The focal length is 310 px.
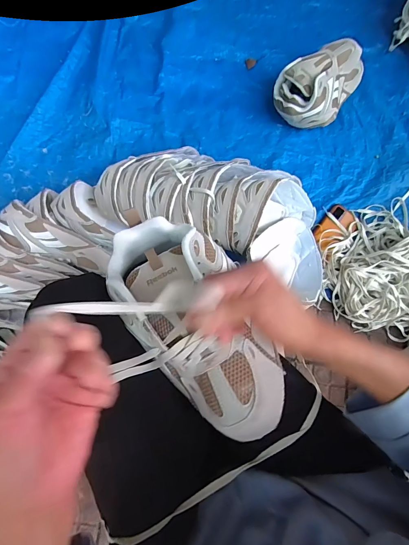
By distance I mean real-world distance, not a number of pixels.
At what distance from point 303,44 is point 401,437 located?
94.1cm

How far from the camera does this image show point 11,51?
0.812 meters

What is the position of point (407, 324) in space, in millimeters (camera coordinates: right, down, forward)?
(458, 118, 703)

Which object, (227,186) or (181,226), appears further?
(227,186)

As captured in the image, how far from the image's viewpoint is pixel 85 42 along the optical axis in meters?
0.817

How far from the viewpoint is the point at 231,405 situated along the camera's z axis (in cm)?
29.3

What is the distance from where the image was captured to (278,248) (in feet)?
2.306

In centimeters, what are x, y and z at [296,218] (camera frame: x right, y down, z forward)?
(21.8, -12.7, 74.2)

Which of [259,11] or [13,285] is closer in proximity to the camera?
[13,285]

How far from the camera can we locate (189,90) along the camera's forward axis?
0.814 meters

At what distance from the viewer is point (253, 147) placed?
2.599 feet

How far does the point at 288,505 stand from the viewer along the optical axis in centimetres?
29.6

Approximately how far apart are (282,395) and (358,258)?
51.9cm

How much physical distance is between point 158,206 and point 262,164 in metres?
0.326

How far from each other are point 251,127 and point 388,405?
721mm

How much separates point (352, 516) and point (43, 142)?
0.905 metres

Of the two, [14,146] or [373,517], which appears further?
[14,146]

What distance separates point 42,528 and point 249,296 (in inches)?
7.51

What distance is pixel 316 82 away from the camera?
69.1 cm

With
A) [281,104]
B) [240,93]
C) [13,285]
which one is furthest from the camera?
[240,93]

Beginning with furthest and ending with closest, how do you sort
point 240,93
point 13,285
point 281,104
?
point 240,93 > point 281,104 > point 13,285

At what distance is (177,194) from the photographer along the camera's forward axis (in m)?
0.593

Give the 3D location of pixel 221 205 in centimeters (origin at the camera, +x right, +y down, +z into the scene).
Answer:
(3.2, -12.8, 59.4)
